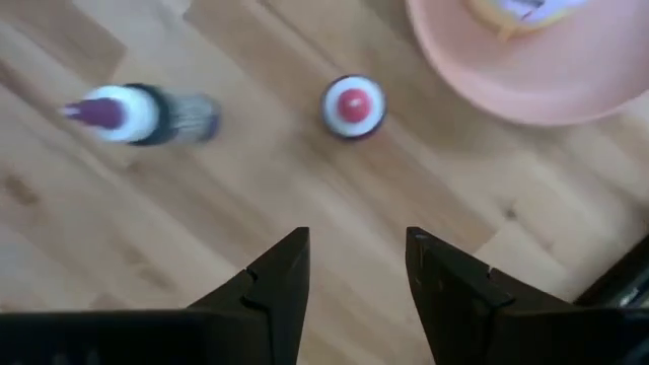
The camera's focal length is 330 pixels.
How should I move — left/right, up/down — so the gripper aims at the red-capped bottle located at x=353, y=106?
0mm to the left, 36mm up
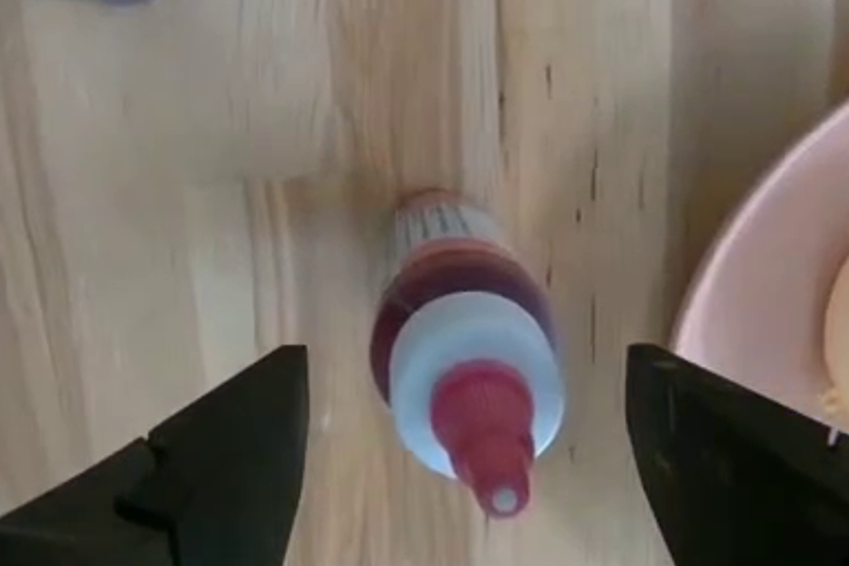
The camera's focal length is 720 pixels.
How should I move — left/right, up/down — so the gripper aims at the red-capped bottle located at x=463, y=348?
2mm to the left, 5mm up
